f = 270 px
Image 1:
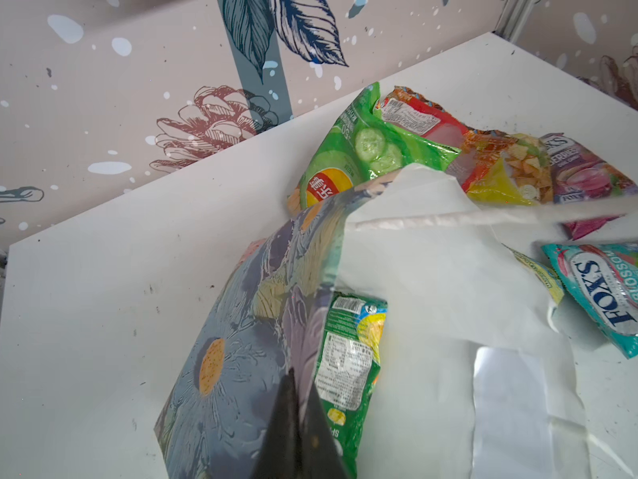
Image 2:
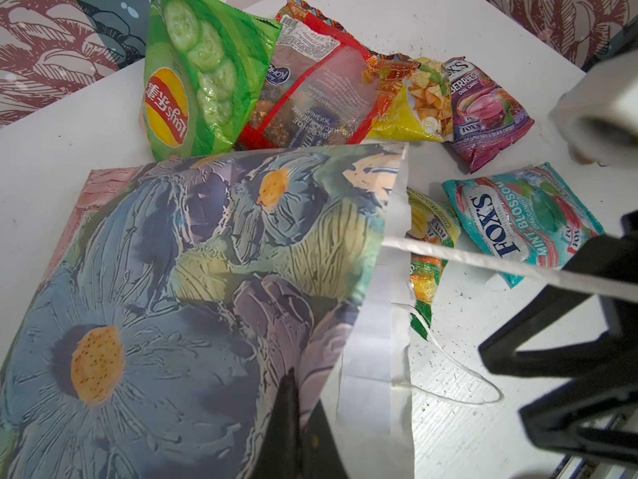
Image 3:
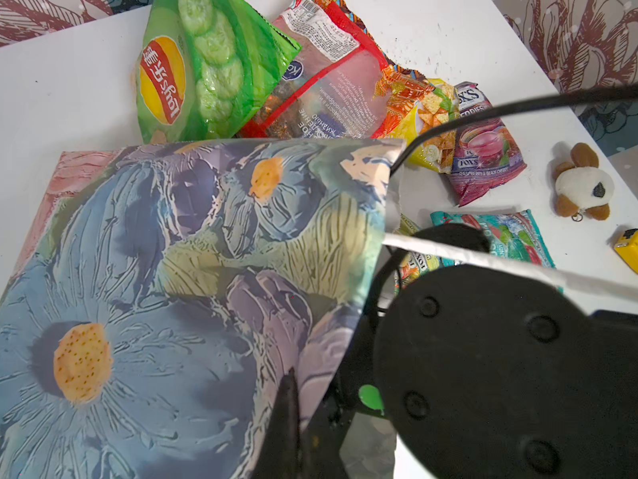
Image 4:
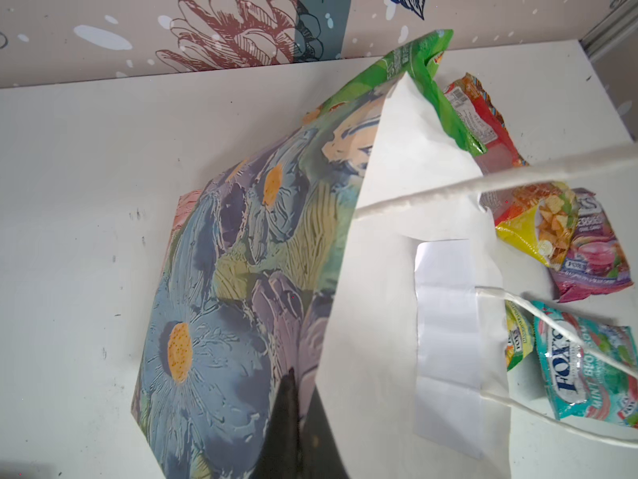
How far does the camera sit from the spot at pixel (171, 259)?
The spot at pixel (171, 259) sits about 18.4 cm away.
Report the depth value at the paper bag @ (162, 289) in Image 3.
Around 13.1 cm.
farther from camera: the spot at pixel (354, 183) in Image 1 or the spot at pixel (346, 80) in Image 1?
The spot at pixel (346, 80) in Image 1 is the more distant one.
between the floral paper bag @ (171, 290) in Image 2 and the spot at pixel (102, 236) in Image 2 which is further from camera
Probably the spot at pixel (102, 236) in Image 2.
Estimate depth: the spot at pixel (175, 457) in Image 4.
13.0 cm.
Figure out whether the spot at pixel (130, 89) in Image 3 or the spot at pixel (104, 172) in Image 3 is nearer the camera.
The spot at pixel (104, 172) in Image 3 is closer to the camera.
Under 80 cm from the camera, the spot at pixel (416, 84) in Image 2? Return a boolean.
True
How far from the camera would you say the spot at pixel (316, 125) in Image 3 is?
Depth: 30.7 cm.
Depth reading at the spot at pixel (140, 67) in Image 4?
39.7 cm.
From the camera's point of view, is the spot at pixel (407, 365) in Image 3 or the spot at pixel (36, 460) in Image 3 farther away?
Farther: the spot at pixel (36, 460) in Image 3
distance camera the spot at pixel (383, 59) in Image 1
That's 59.8 cm.
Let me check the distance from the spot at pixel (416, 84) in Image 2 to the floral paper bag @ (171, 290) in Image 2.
Best guess: 38.0 cm.
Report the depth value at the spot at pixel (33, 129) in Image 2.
Roughly 34.0 cm.
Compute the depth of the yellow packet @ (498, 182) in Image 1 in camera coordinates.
Approximately 41.9 cm.
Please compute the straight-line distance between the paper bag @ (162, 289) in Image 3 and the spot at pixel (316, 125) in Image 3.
Around 24.0 cm, point to point.
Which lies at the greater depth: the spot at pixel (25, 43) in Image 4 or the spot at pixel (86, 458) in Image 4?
The spot at pixel (25, 43) in Image 4 is the farther one.
